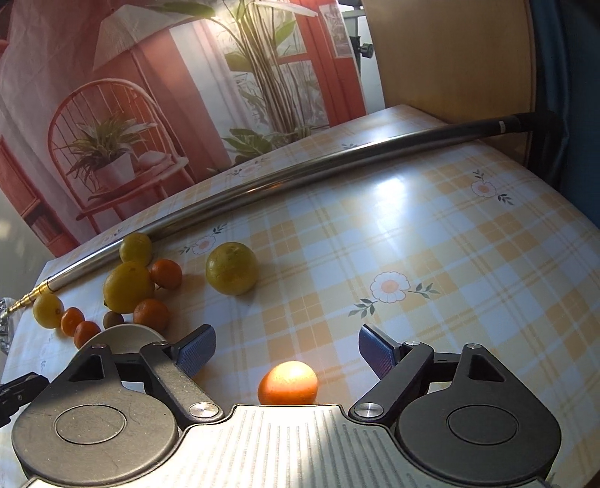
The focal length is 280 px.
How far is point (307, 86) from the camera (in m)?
0.586
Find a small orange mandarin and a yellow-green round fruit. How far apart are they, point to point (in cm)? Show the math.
Small orange mandarin: at (292, 383), depth ≈ 15.5 cm
Yellow-green round fruit: at (232, 265), depth ≈ 23.3 cm
Gap in the image plane ≈ 8.5 cm
Depth gap = 23.3 - 15.5 = 7.8 cm
Distance = √(gap in the image plane² + depth gap²) = √(8.5² + 7.8²) = 11.5 cm
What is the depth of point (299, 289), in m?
0.239
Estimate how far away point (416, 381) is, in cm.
7.2
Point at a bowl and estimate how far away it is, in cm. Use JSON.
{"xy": [126, 338], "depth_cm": 23.7}
